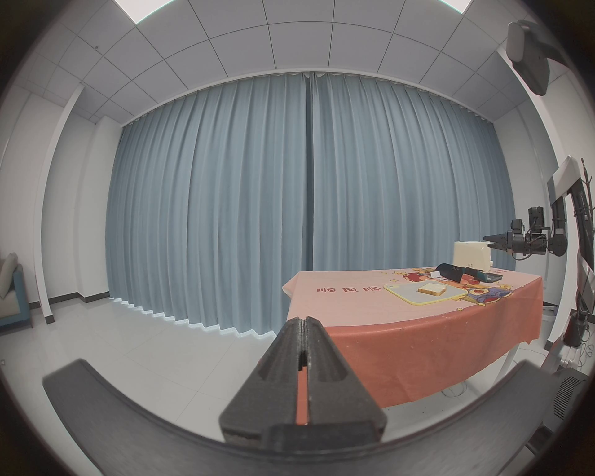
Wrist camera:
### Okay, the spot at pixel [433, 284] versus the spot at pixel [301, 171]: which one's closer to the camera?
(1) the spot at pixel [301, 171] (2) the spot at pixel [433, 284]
(2)

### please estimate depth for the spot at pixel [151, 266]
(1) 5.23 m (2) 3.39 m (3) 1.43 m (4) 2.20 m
(3)

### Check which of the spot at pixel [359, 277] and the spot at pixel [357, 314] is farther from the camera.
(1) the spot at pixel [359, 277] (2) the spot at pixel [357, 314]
(1)

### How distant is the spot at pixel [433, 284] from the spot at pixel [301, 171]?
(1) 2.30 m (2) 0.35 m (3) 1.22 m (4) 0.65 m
(3)

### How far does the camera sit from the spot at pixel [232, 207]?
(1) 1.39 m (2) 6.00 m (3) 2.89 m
(1)

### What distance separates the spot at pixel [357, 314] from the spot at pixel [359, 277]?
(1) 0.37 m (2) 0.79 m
(1)

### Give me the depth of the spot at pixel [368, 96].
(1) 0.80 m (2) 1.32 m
(2)

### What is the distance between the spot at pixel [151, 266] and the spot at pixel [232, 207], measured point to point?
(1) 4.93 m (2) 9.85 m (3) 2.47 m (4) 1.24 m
(4)

